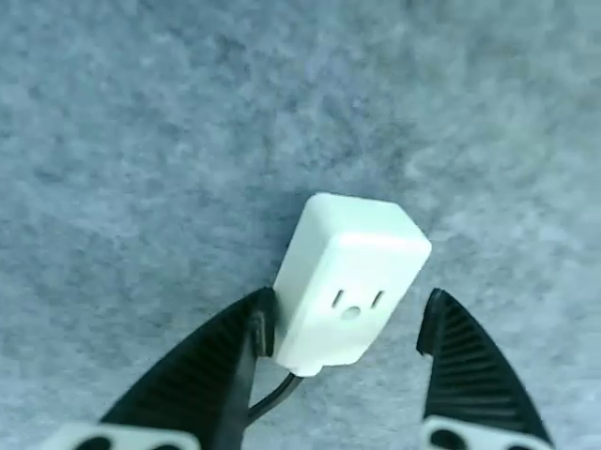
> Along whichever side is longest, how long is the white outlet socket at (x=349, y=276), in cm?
5.3 cm
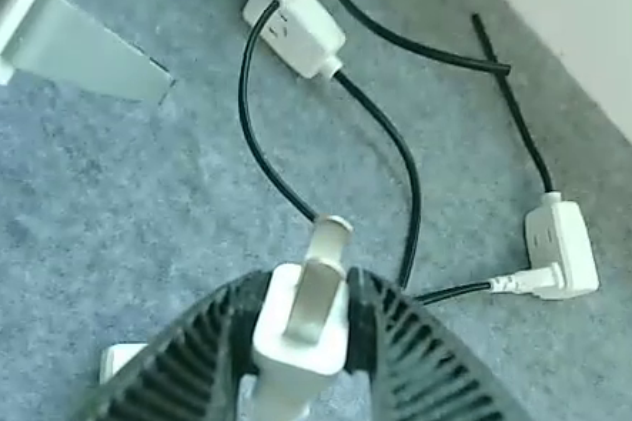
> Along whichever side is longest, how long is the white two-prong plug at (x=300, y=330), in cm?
2.3 cm
